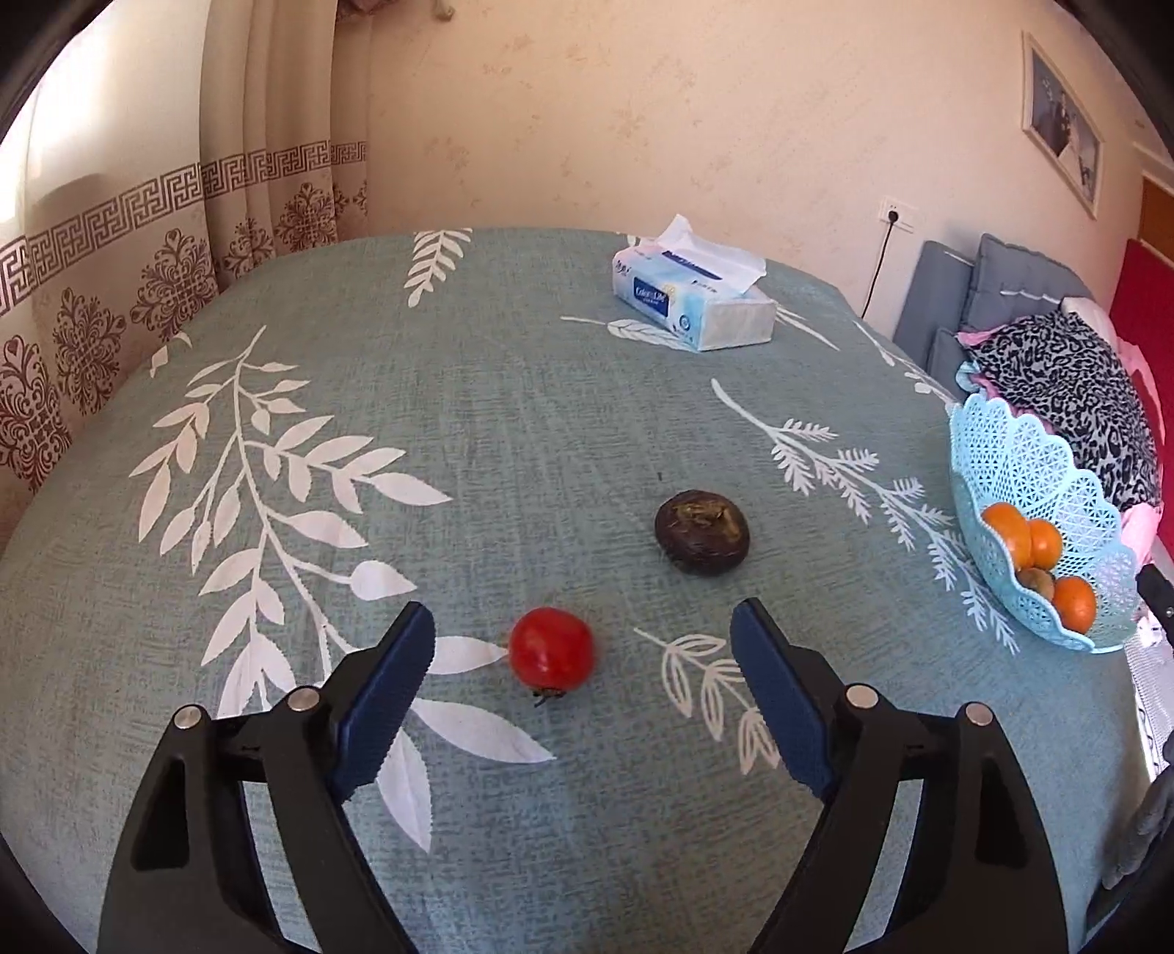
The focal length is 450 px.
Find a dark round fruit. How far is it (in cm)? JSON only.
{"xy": [703, 531], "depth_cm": 17.7}
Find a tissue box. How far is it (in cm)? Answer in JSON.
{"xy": [682, 296], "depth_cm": 31.3}
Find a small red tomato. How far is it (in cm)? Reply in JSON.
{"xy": [552, 647], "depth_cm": 13.3}
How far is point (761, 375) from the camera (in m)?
0.312
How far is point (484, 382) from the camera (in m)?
0.265
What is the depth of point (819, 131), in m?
0.819
